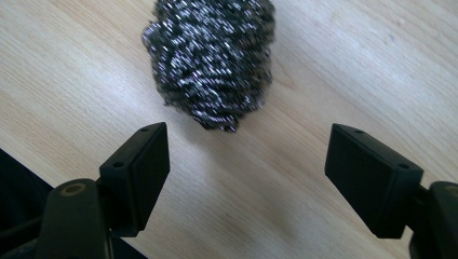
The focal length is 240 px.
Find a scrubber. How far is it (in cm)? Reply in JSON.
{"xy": [211, 59], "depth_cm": 8.2}
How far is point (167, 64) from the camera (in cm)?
8.5
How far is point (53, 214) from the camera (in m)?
0.054
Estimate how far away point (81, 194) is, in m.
0.061
